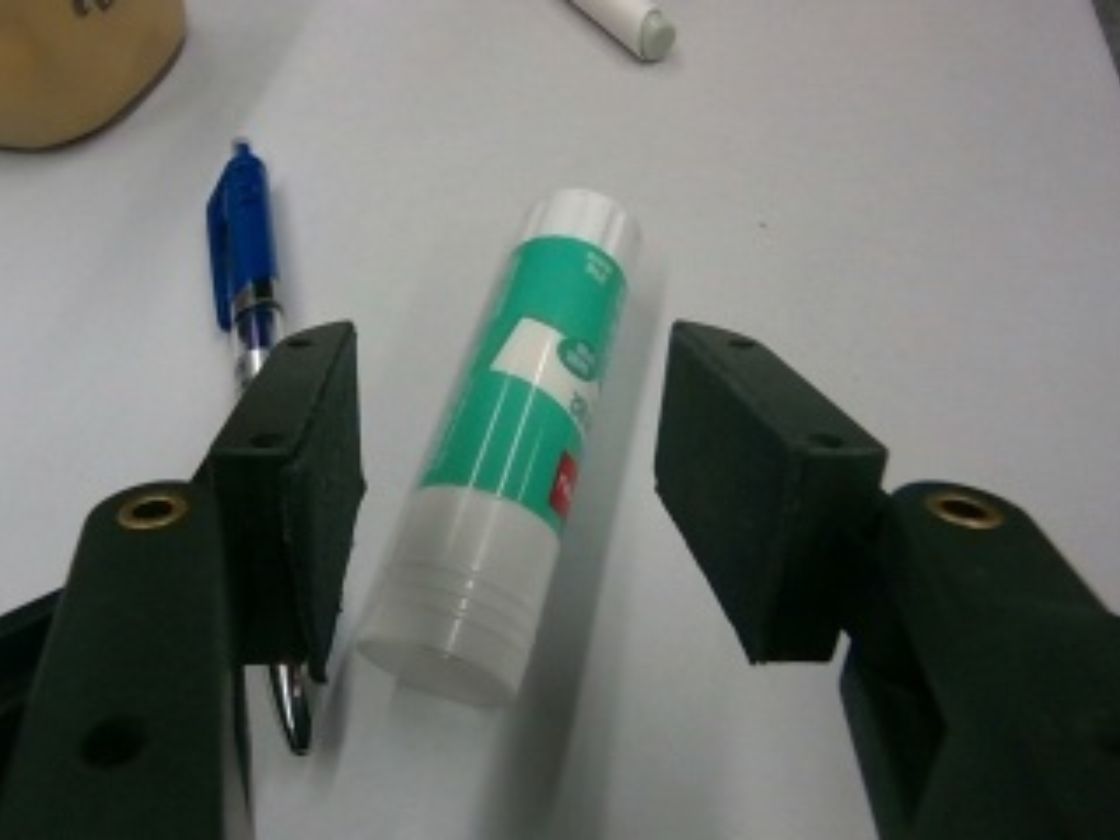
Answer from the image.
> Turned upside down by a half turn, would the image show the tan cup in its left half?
No.
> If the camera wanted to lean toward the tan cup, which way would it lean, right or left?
Left.
